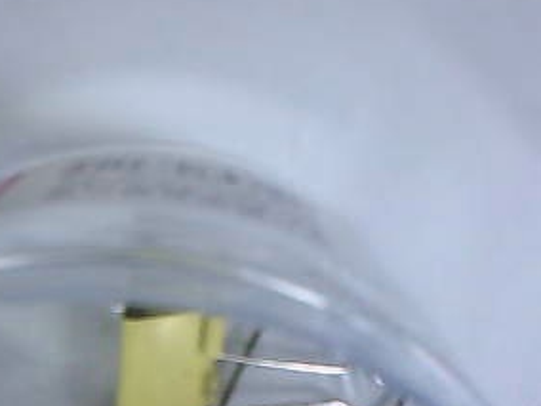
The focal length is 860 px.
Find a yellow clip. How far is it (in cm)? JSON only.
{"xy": [172, 349], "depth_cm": 13.3}
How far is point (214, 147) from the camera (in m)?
0.133
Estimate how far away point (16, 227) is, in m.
0.137
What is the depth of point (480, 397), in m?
0.144
